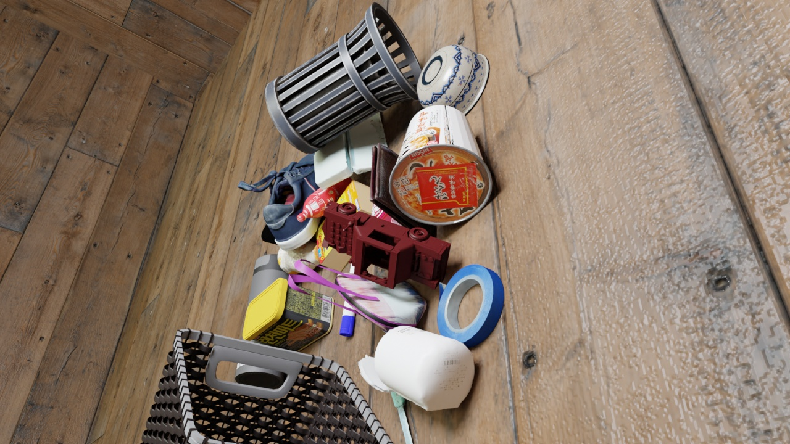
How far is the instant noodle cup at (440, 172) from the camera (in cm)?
72.6
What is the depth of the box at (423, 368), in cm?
64.2
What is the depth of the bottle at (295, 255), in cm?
103.8
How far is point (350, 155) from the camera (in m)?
0.989
